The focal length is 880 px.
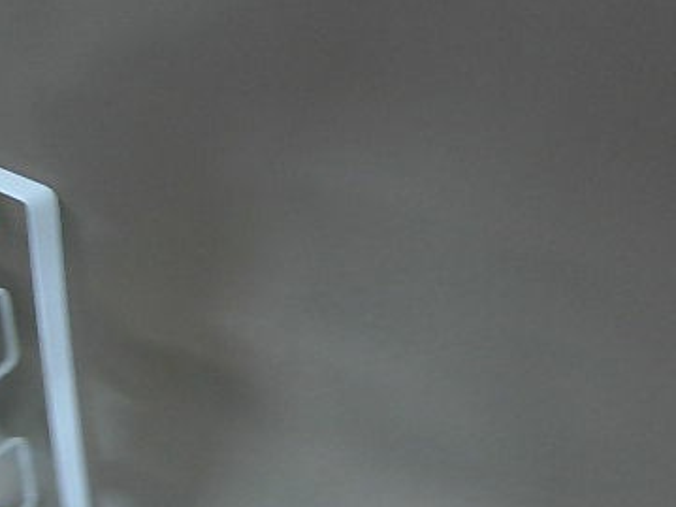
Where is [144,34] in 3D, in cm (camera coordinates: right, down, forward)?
(-6.7, -7.6, 30.4)

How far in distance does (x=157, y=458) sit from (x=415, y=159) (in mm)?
204

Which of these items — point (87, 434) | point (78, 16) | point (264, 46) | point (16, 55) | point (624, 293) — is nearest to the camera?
point (624, 293)

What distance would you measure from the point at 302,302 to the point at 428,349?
0.05 metres

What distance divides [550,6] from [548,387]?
12.1 centimetres

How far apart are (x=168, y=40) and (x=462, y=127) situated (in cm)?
10.8

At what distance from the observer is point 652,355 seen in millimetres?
263

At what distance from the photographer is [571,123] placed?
246 millimetres

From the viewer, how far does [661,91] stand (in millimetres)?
231

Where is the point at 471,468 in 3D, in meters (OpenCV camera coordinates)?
(0.048, 0.077, 0.314)

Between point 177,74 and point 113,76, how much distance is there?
2.9 cm

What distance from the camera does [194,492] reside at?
39.4 cm

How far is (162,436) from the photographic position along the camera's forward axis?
1.273 ft

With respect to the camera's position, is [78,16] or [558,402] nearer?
[558,402]

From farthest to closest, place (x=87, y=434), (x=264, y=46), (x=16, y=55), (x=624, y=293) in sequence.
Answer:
(x=87, y=434) → (x=16, y=55) → (x=264, y=46) → (x=624, y=293)

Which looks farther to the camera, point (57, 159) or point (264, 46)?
point (57, 159)

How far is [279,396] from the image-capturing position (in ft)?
1.13

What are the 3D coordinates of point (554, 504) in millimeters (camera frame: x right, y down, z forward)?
(75, 87, 303)

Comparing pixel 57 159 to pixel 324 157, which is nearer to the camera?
pixel 324 157

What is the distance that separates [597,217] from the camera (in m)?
0.25

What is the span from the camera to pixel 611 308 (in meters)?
0.26

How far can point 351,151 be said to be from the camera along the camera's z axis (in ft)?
0.93

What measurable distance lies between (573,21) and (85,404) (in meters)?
0.28
